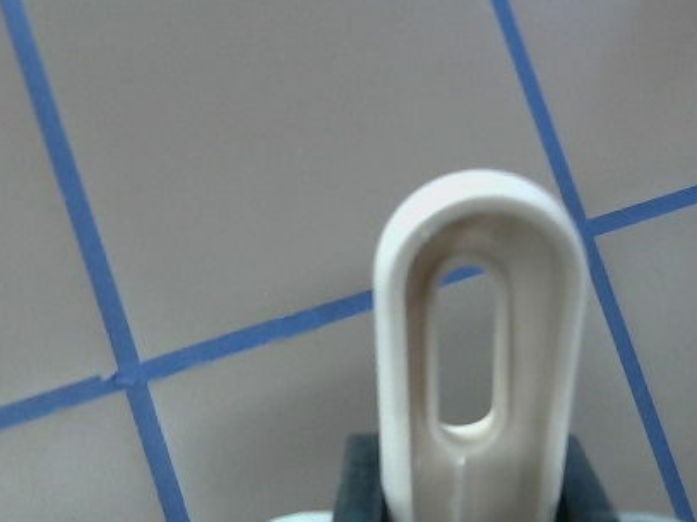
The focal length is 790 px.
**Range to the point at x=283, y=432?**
~15.1 in

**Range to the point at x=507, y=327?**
~5.4 in

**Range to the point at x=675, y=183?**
~18.2 in

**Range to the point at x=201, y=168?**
~16.3 in

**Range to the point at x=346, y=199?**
~16.6 in

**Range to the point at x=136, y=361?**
~15.1 in

